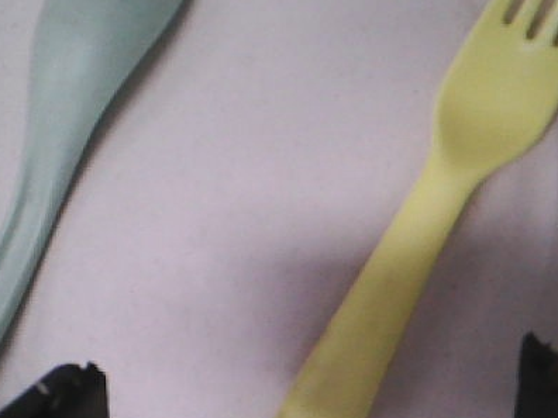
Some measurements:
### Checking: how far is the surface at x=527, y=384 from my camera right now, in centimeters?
About 10.8 centimeters.

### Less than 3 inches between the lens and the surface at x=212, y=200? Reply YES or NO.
NO.

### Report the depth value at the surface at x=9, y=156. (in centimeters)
About 19.3 centimeters.

